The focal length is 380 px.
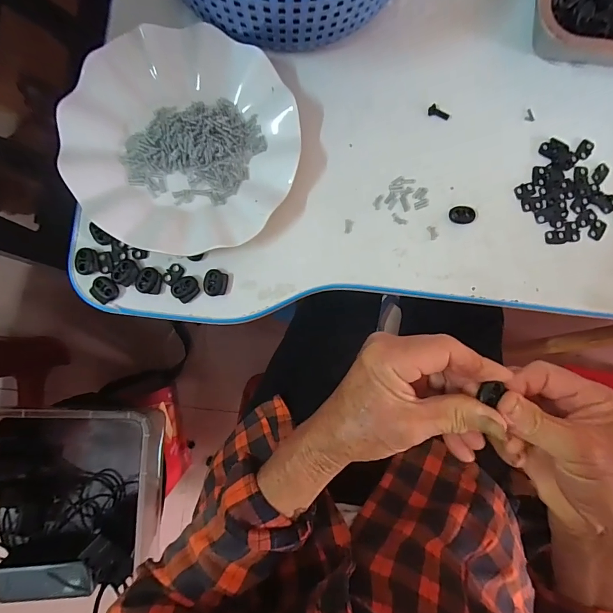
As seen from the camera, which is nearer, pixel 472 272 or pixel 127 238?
pixel 127 238

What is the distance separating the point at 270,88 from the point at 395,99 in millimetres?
110

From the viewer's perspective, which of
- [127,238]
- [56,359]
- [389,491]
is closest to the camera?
[127,238]

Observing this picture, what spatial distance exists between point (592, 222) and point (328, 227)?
23.1cm

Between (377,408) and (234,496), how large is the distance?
0.13 metres

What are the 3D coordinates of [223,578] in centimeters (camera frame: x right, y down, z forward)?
(-6.2, 20.3, 28.1)

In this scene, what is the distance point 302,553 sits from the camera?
33.2 centimetres

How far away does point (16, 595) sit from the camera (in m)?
0.53

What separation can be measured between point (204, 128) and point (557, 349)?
831mm

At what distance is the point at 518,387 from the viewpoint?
0.809 feet

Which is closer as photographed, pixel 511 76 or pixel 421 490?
pixel 511 76

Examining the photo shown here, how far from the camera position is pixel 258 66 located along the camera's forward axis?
0.31 metres

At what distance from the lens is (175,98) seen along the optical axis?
1.042 ft

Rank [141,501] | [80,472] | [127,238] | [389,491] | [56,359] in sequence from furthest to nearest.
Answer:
[56,359] > [80,472] > [141,501] > [389,491] > [127,238]

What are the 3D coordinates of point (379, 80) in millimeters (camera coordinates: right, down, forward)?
(65, -200, 332)

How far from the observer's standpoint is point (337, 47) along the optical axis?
0.34 meters

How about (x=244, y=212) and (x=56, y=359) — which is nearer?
(x=244, y=212)

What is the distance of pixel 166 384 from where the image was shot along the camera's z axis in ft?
2.95

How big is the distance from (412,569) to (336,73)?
43.7 cm

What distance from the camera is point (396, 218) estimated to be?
31.9 centimetres

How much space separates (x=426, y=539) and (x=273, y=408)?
191mm

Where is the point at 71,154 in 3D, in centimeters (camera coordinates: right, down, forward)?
(-18.3, -11.8, 29.3)

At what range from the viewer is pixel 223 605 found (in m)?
0.29
